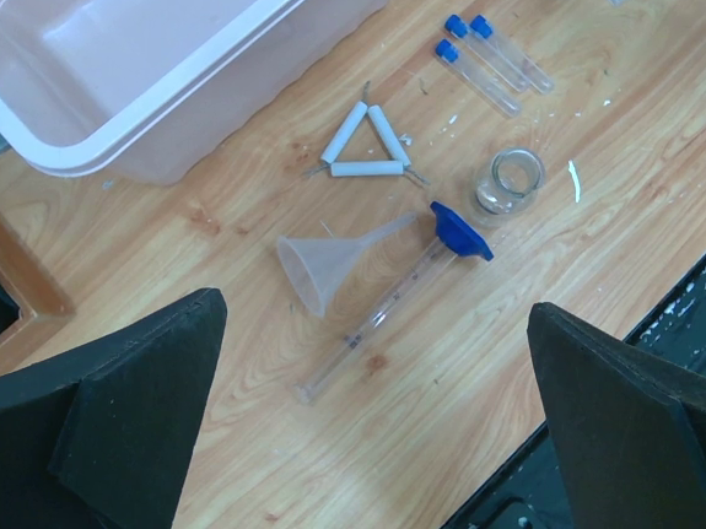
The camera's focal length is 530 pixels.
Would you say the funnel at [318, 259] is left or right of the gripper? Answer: left
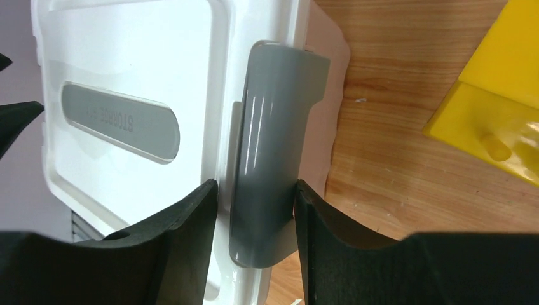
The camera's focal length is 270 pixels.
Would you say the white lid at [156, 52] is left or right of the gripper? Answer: left
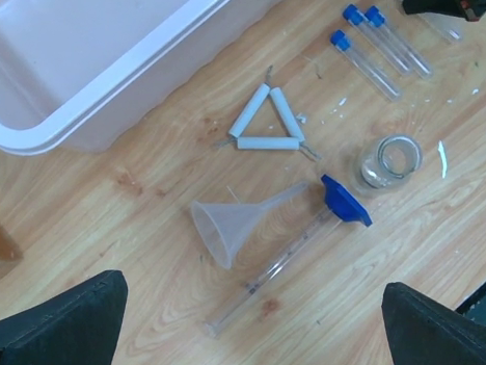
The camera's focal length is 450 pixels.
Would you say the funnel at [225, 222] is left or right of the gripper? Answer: left
